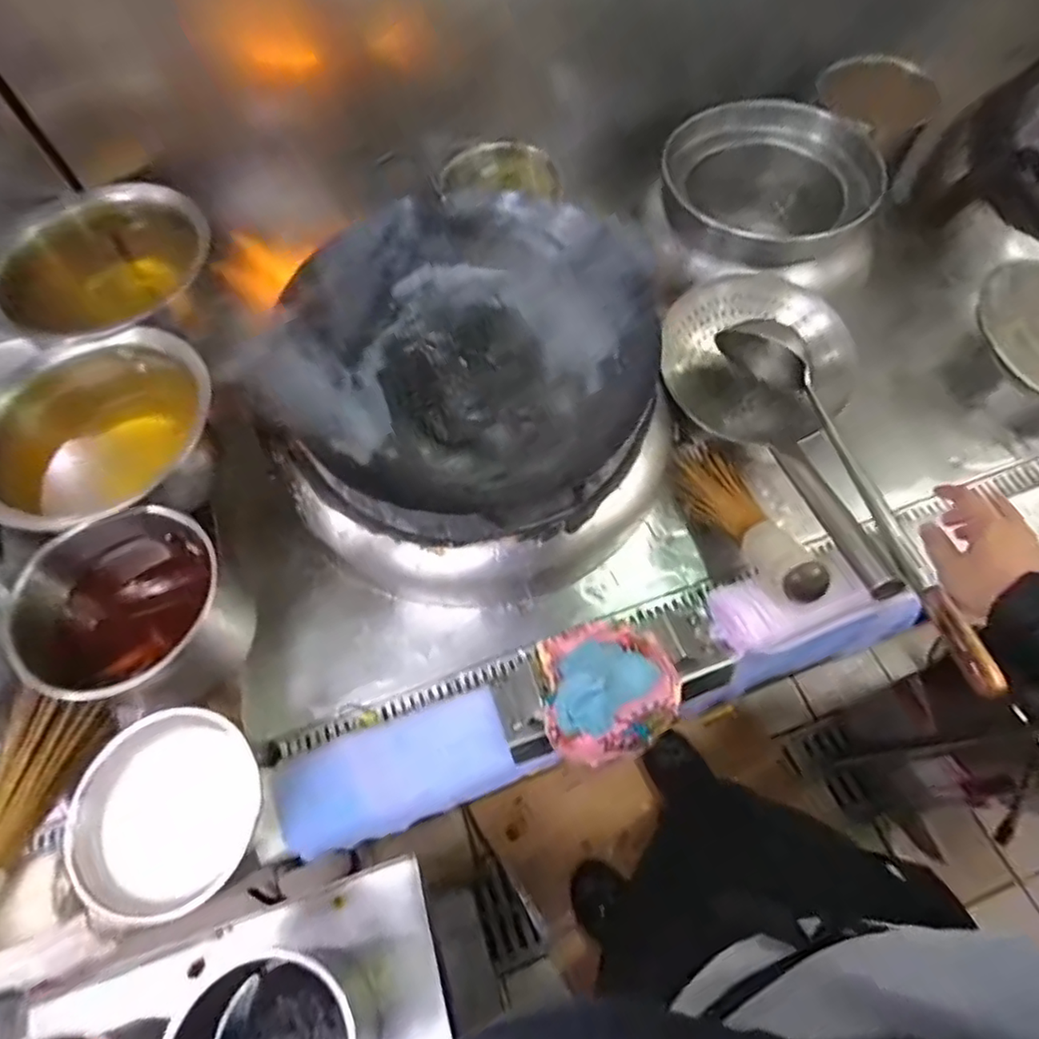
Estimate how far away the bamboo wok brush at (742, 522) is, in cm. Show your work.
Opposite edges: (678, 451), (812, 602)
Physical size across the line of sight ~ 24.0 cm
Apparent size = sqrt((812 - 678)**2 + (602 - 451)**2) = 202 px
Focal length ~ 600 px
Depth = focal length * physical size / apparent size = 600 * 24.0 / 202 = 71.3 cm
